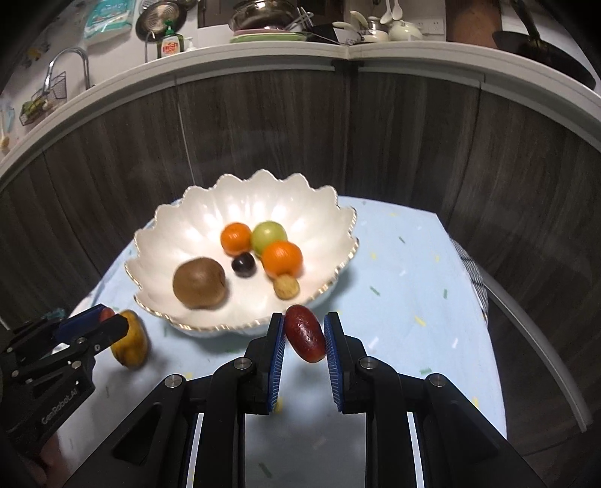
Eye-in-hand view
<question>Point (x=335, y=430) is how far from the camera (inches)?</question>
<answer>6.0 inches</answer>
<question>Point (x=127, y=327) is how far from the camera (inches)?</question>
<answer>5.2 inches</answer>
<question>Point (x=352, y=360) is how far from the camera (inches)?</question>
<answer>3.1 inches</answer>
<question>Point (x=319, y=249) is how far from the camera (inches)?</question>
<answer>11.8 inches</answer>
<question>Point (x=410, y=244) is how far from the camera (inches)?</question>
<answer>12.7 inches</answer>
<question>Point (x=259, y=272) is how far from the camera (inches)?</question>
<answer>11.2 inches</answer>
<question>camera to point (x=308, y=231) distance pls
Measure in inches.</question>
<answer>12.9 inches</answer>
